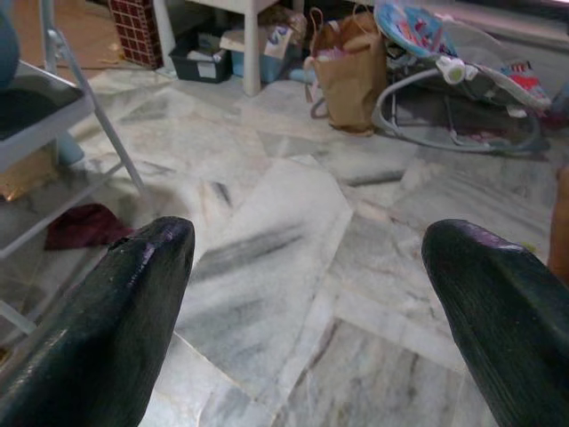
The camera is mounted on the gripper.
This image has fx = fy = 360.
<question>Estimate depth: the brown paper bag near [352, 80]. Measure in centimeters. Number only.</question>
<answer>115.3</answer>
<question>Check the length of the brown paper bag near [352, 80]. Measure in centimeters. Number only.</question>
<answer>39.3</answer>
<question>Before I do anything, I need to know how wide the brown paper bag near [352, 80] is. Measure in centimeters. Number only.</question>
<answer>21.9</answer>
